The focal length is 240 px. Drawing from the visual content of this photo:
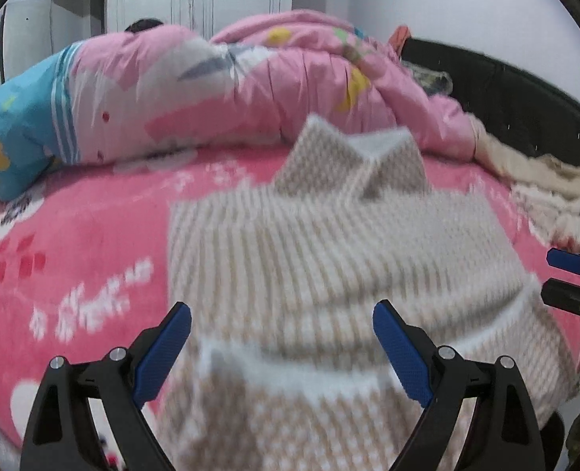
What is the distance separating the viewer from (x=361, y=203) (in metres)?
0.264

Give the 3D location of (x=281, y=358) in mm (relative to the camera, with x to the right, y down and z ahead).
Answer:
(-6, 85, 153)

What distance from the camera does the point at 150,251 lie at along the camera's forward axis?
0.784 ft

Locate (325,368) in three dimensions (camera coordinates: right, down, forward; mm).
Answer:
(26, 93, 152)

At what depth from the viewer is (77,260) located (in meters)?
0.217

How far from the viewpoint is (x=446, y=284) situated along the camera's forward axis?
7.50 inches

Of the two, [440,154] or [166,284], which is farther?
[440,154]

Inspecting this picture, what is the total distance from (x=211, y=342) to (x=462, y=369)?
0.150m

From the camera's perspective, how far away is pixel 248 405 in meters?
0.132

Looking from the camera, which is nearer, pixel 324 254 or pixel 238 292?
pixel 238 292

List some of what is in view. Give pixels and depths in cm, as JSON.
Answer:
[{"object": "checked garment", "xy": [340, 263], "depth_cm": 20.4}, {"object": "pink bed", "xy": [82, 240], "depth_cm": 24.1}]

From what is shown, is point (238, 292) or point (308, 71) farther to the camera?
point (308, 71)

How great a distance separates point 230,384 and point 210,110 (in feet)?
1.283

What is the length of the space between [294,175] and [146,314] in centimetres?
23.4

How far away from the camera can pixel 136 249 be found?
239 mm

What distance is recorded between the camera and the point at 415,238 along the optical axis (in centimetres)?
22.5

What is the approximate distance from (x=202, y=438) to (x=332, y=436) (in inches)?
3.34

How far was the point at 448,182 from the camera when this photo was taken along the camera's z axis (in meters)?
0.408
